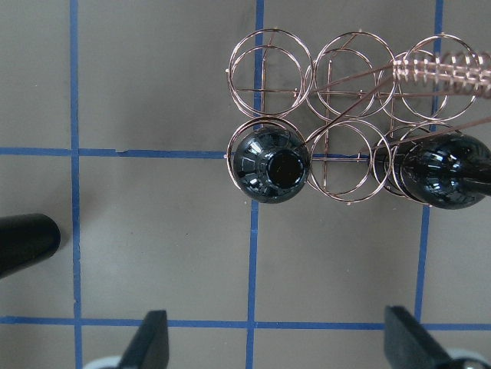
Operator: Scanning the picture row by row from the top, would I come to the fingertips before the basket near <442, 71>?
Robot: no
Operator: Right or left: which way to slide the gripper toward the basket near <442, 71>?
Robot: right
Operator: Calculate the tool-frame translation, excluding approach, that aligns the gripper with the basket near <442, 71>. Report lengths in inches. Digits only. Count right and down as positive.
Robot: [3.0, -4.3]
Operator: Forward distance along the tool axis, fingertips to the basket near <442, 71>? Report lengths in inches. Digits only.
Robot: 0.4
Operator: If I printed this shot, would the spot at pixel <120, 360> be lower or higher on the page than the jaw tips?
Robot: lower
